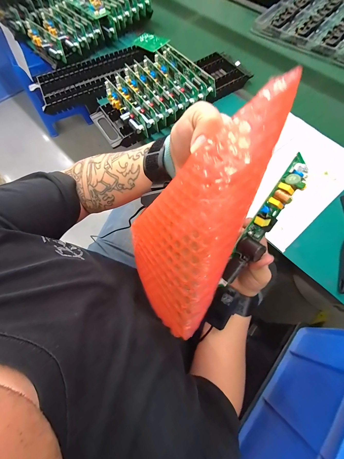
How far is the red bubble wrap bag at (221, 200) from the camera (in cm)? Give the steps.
Endpoints: (297, 66), (178, 338)
Physical size ≈ 25.7 cm
Size in the image = √((297 − 178)² + (338 − 66)²) = 297 px
Focal length ≈ 190 px
Depth = focal length × physical size ÷ size in the image = 190 × 25.7 ÷ 297 = 16.4 cm
